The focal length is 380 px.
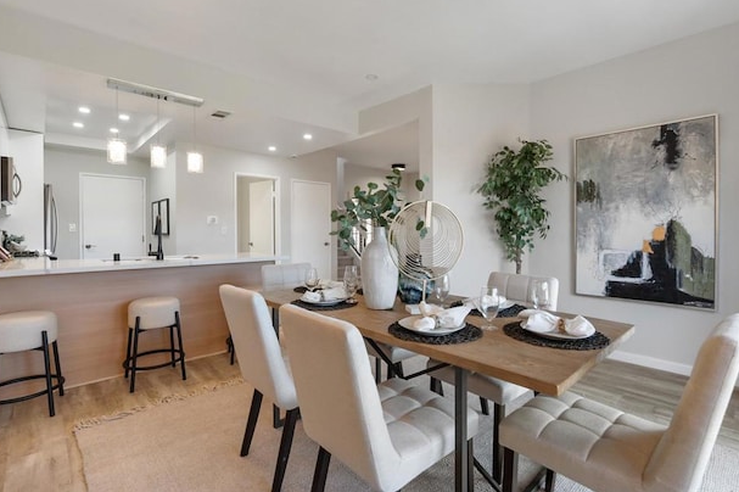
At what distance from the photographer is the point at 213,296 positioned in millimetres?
3447

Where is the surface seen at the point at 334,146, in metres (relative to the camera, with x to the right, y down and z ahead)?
(-0.51, -1.43, 5.46)

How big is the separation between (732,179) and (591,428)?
256 cm

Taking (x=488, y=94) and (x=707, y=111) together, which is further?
(x=488, y=94)

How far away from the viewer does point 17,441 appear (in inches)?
79.4

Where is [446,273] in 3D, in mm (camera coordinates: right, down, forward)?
(360, 129, 1773)

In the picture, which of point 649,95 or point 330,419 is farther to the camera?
point 649,95

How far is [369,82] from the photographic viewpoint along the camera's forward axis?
3.70 m

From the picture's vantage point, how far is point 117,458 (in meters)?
1.87

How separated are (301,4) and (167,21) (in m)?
0.97

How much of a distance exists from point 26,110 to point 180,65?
1.70m

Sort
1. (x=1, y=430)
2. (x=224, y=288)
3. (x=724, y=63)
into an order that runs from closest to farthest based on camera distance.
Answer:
(x=224, y=288)
(x=1, y=430)
(x=724, y=63)

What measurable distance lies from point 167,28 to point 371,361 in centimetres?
286

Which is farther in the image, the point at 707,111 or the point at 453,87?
the point at 453,87

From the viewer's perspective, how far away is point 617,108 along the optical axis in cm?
317

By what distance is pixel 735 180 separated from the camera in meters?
2.66

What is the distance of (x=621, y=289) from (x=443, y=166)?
1.86 metres

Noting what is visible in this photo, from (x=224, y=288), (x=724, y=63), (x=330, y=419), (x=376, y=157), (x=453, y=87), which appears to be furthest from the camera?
(x=376, y=157)

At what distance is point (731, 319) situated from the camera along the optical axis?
108 cm

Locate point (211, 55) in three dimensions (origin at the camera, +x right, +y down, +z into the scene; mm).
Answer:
(-1309, -1577, 3140)

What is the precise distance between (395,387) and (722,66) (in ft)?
10.7

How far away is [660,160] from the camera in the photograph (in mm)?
2943

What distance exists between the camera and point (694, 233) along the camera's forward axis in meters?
2.81
